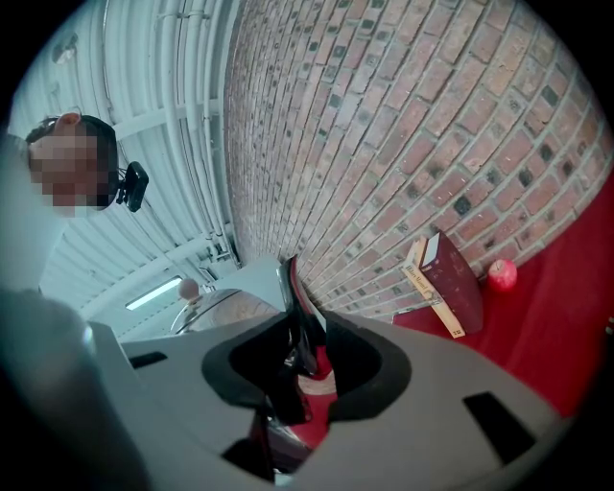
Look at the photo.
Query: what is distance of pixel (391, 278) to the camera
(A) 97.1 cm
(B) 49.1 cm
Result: B
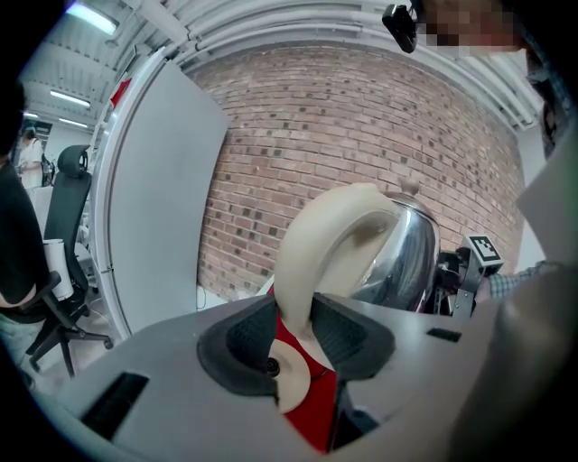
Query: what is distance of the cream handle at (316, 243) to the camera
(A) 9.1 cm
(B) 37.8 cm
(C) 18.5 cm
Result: A
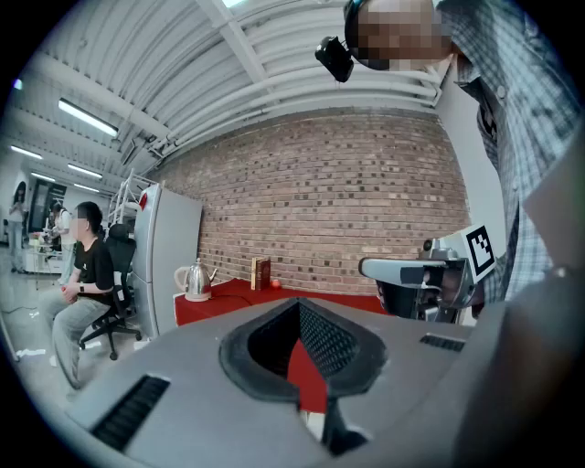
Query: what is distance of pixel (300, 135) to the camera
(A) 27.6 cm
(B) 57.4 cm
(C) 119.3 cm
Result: C
